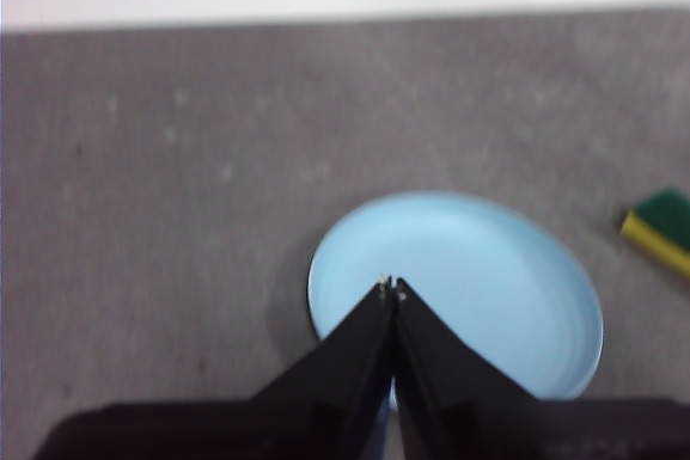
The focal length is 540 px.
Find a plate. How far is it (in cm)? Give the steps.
Location: (493, 275)
Opposite edges: (320, 246), (601, 323)
Size in the image = sqrt((601 - 320)^2 + (323 - 246)^2) = 291 px
Physical size ≈ 20.6 cm
Depth = focal length * physical size / size in the image = 540 * 20.6 / 291 = 38.2 cm
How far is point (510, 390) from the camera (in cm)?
8.1
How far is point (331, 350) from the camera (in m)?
0.09
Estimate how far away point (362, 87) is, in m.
0.64
